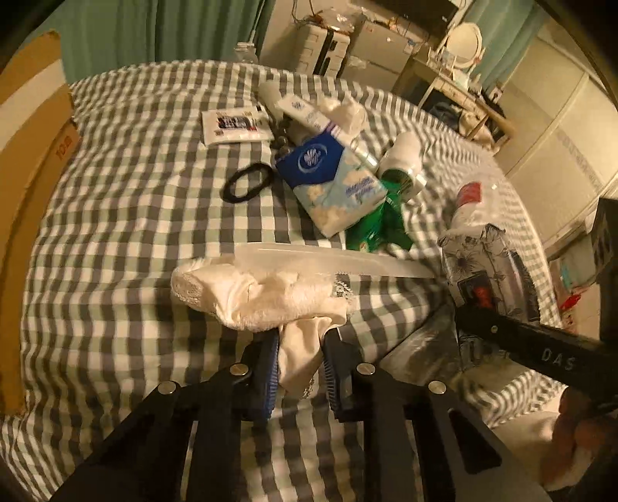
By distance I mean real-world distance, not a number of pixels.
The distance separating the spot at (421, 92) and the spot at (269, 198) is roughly 174.6 centimeters.
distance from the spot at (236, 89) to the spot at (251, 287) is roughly 25.0 centimeters
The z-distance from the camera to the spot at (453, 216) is 20.8 centimeters.
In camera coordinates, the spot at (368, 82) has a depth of 112.6 centimeters.
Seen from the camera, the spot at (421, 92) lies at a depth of 117.1 centimeters.
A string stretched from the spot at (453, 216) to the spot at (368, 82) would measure 144.2 centimeters.
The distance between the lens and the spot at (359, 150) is 19.3 centimeters.
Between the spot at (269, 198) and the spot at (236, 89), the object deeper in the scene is the spot at (236, 89).
